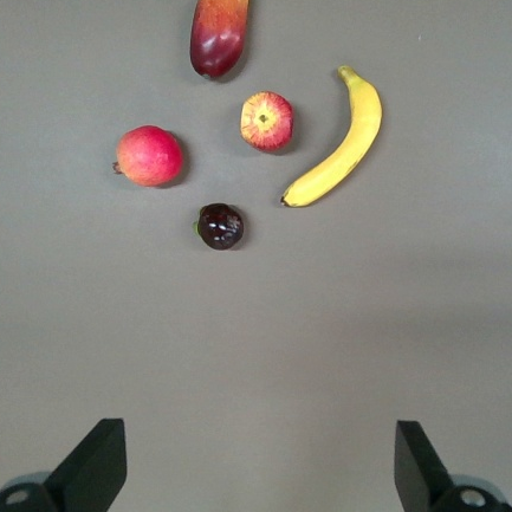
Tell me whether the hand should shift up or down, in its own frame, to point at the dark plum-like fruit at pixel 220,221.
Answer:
up
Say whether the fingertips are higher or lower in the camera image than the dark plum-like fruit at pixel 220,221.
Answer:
lower
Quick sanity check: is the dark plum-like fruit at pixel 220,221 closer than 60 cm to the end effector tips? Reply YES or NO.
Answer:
YES
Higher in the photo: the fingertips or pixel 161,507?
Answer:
the fingertips
